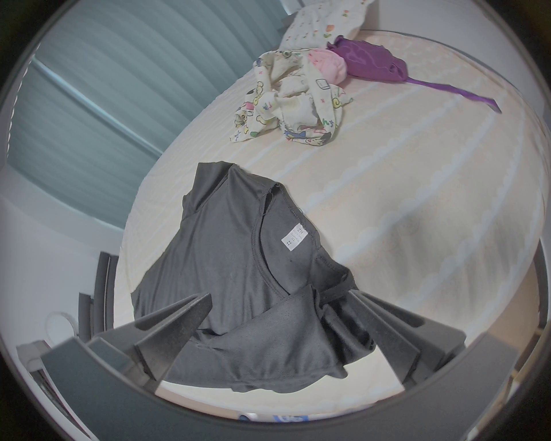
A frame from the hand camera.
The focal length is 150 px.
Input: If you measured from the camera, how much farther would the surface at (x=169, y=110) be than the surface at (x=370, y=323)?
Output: approximately 90.9cm
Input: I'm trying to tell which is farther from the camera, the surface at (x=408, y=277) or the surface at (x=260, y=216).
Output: the surface at (x=260, y=216)
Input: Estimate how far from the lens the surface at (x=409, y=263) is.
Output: approximately 11.1cm
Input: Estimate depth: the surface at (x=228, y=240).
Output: approximately 23.1cm
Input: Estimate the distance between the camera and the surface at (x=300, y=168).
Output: approximately 21.9cm
